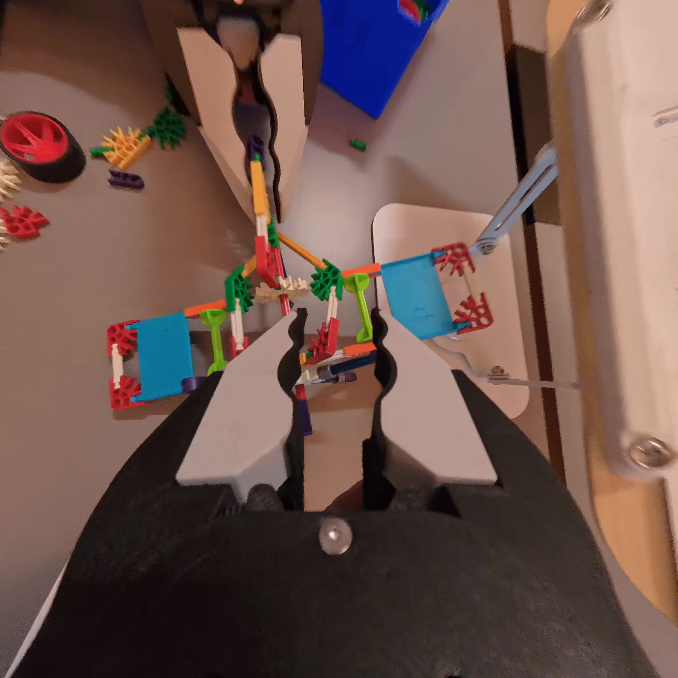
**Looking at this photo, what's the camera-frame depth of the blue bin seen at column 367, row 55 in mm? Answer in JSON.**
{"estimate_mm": 247}

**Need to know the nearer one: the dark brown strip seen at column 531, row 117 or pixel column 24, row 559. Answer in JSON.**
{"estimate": "pixel column 24, row 559"}

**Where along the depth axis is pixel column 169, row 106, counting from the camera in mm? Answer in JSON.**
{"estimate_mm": 250}

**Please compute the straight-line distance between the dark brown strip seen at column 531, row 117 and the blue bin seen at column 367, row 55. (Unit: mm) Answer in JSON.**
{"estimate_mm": 260}

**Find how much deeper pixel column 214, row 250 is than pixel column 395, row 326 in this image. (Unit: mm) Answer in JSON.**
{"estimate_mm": 129}

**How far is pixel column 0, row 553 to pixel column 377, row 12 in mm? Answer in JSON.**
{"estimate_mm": 461}

